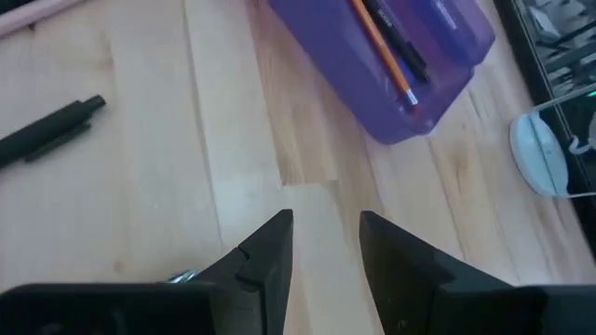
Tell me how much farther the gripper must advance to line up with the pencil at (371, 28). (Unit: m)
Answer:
0.204 meters
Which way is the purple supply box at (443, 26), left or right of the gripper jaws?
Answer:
right
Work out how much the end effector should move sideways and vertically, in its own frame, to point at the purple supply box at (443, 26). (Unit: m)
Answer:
right: 0.125 meters; up: 0.083 meters
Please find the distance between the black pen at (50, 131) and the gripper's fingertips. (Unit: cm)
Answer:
13.4 centimeters
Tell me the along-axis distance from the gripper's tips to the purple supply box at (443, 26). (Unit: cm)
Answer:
21.6 centimeters
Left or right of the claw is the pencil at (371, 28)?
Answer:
right
